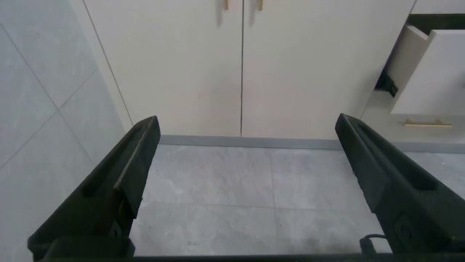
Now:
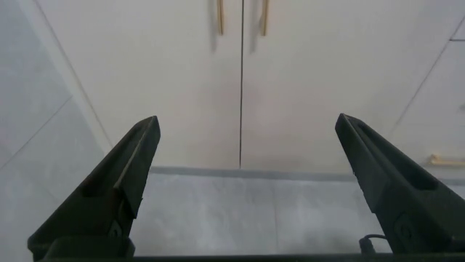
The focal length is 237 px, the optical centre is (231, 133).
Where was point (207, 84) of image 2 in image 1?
[213, 55]
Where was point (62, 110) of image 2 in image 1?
[91, 78]
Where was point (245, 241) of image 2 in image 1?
[246, 197]
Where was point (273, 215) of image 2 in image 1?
[270, 177]
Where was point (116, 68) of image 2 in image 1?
[138, 41]
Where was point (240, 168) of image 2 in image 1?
[241, 136]
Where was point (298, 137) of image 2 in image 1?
[291, 104]
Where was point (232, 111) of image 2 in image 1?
[234, 80]
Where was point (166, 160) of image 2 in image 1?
[176, 128]
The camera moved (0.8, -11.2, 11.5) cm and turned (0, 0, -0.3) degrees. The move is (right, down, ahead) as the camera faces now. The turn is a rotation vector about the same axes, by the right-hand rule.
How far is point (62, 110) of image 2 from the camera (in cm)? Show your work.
Same point in image 1: (91, 78)
Lens distortion: small
Corrected for the turn = (91, 78) rotated by (0, 0, 0.3) degrees = (91, 77)
Parallax in y = 77 - 110 = -33 px
Pixels from centre = 77 - 133 = -56 px
Depth = (focal length * move down - pixels from centre * move ahead) / parallax = (237 * (-11.2) - (-56) * 11.5) / (-33) = (-2654.4 - (-644)) / (-33) = -2010.4 / (-33) = 60.9 cm
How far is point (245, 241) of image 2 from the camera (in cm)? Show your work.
Same point in image 1: (246, 197)
Lens distortion: small
Corrected for the turn = (246, 197) rotated by (0, 0, 0.3) degrees = (246, 197)
Parallax in y = 197 - 241 = -44 px
Pixels from centre = 197 - 133 = 64 px
Depth = (focal length * move down - pixels from centre * move ahead) / parallax = (237 * (-11.2) - 64 * 11.5) / (-44) = (-2654.4 - 736) / (-44) = -3390.4 / (-44) = 77.1 cm
